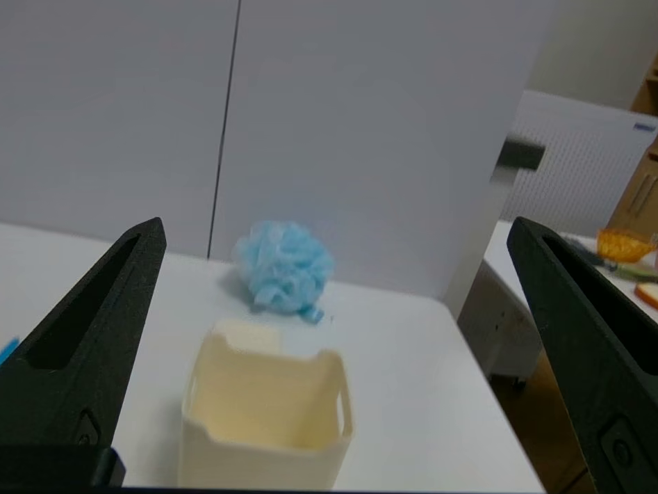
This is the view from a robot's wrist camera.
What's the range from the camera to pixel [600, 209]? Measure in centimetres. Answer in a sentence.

Pixel [600, 209] appears at a camera distance of 152.9 centimetres.

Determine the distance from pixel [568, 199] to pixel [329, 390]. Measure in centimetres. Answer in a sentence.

The real-world distance between pixel [568, 199] and pixel [329, 390] is approximately 139.4 centimetres.

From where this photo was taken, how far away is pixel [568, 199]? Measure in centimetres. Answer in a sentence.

The camera is separated from pixel [568, 199] by 151.1 centimetres.

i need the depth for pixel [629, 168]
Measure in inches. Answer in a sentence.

Relative to the camera, pixel [629, 168] sits at a depth of 57.6 inches.

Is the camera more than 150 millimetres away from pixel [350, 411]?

Yep.

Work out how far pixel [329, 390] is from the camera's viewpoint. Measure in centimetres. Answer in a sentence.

The camera is separated from pixel [329, 390] by 38.1 centimetres.

